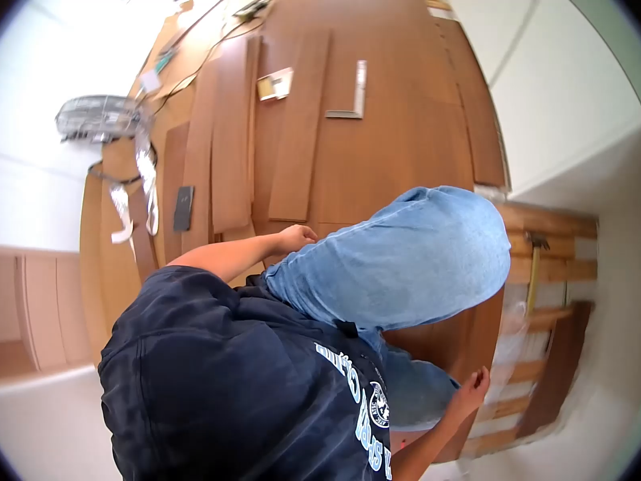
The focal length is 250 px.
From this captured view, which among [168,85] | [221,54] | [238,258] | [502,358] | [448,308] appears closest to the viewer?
[448,308]

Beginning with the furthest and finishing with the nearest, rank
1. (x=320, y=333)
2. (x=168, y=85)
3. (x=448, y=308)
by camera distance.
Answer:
(x=168, y=85), (x=320, y=333), (x=448, y=308)

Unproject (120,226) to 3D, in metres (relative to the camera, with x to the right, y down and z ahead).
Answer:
(-0.969, -0.072, 0.914)

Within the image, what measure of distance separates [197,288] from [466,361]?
809mm

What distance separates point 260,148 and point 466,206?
0.741 meters

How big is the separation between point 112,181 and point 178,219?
1.820 ft

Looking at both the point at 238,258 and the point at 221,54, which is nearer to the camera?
the point at 238,258

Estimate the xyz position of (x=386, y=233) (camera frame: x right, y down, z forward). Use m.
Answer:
(0.075, -0.007, 0.276)

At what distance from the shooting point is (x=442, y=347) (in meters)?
0.676

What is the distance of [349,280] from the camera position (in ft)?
0.982

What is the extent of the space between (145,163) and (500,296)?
1494mm

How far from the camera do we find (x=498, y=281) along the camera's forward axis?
20.3 cm

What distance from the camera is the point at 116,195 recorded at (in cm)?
90.7

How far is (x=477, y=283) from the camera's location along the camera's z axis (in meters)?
0.205

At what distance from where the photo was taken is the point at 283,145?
789mm

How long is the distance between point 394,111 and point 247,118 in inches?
20.76

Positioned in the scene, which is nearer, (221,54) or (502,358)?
(502,358)

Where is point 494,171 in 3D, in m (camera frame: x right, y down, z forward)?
(0.602, -0.241, 0.681)

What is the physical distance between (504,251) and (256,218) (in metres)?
0.724

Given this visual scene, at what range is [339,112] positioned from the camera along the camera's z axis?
30.18 inches

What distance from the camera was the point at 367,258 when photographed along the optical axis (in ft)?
0.916

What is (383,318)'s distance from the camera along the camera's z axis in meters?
0.306
